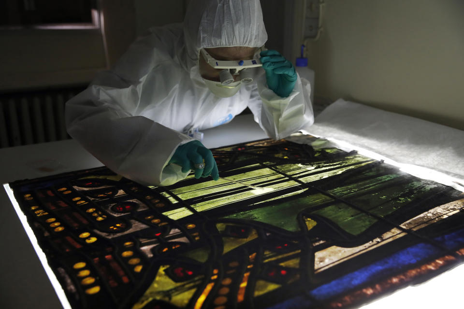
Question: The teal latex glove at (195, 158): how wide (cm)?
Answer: Somewhere near 9.5 cm.

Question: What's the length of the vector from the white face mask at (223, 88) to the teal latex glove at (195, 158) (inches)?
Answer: It's about 16.4 in.

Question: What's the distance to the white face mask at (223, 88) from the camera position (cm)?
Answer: Close to 199.4 cm.

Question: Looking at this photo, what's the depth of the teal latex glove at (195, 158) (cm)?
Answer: 166.5 cm from the camera.

